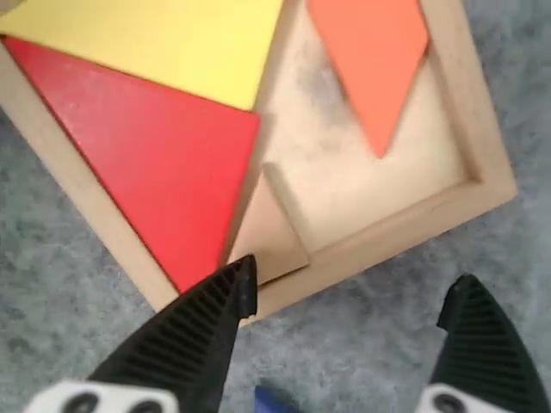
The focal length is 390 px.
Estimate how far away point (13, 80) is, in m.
0.103
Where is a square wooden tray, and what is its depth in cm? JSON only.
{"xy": [392, 227], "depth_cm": 12.6}
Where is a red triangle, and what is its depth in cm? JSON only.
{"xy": [147, 146], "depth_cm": 11.0}
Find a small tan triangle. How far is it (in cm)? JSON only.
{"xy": [269, 235], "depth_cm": 12.6}
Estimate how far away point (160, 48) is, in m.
0.102
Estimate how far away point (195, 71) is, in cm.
10.5
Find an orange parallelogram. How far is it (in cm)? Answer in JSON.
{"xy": [370, 52], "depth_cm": 10.6}
